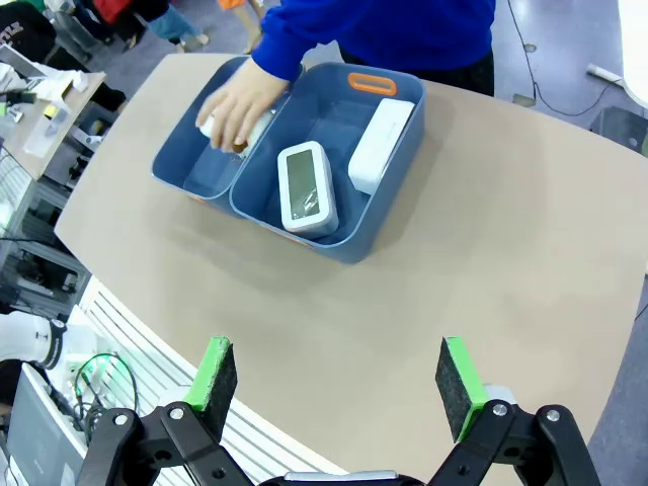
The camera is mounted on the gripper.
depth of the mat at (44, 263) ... not visible
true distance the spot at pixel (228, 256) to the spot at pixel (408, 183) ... 303mm
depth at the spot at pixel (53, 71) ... 1463mm
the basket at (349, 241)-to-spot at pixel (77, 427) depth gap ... 308mm
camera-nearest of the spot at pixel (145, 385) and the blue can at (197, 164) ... not in this picture
